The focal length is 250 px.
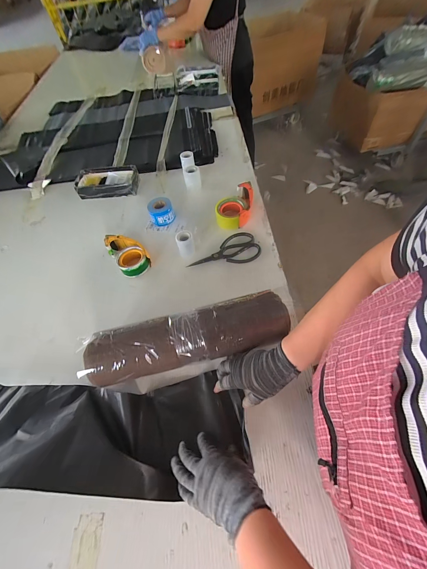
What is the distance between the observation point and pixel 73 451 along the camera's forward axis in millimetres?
422

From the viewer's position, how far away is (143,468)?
42.7cm

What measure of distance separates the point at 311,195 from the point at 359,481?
2.298 meters

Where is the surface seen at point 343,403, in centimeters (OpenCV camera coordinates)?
(13.6, 12.5, 26.2)

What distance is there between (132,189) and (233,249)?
0.474 metres

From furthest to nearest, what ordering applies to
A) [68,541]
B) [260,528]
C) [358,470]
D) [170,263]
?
[170,263] > [68,541] > [260,528] > [358,470]

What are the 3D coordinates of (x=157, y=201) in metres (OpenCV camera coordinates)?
(-0.182, -0.270, 0.811)

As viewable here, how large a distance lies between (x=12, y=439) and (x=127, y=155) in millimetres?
1017

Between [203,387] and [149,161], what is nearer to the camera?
[203,387]

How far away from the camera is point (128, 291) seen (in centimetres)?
69.6

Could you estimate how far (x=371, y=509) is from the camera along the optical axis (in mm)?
202

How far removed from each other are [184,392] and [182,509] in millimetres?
185

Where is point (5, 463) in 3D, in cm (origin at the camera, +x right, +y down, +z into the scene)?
(-34.1, 29.3, 40.8)

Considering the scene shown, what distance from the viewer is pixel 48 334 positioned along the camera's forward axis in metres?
0.674

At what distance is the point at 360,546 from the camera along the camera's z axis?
8.18 inches

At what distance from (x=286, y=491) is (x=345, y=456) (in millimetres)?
254

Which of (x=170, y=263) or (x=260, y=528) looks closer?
(x=260, y=528)

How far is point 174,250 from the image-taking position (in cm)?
76.2

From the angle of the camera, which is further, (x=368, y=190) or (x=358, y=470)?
(x=368, y=190)

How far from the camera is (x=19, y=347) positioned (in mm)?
660

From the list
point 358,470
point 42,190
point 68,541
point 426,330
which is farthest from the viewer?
point 42,190

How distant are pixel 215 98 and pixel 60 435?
5.225 feet

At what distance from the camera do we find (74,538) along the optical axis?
0.420m
